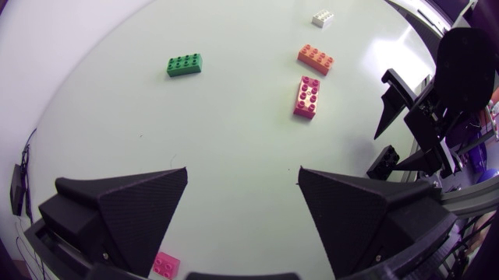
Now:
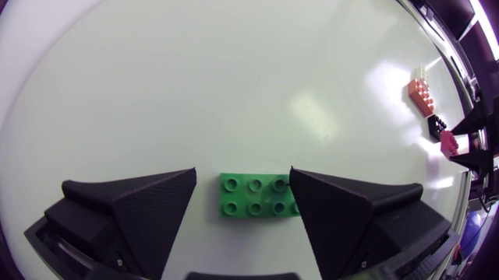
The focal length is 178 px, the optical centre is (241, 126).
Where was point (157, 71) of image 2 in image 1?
[153, 43]
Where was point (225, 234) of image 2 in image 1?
[171, 84]
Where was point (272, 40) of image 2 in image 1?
[201, 22]
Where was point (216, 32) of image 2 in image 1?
[177, 25]
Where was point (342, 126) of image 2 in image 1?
[229, 41]
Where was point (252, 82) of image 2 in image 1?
[188, 37]
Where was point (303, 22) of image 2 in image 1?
[220, 10]
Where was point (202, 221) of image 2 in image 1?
[163, 81]
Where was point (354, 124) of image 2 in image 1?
[237, 40]
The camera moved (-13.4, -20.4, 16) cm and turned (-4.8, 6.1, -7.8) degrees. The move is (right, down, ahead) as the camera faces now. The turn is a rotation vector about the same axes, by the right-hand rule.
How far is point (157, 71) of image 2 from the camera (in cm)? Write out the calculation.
Same point in image 1: (153, 43)
Lens distortion: too large to triangulate
Estimated depth ≈ 15.7 cm
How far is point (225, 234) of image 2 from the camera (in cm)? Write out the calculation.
Same point in image 1: (171, 84)
Lens distortion: too large to triangulate
Estimated depth ≈ 11.9 cm
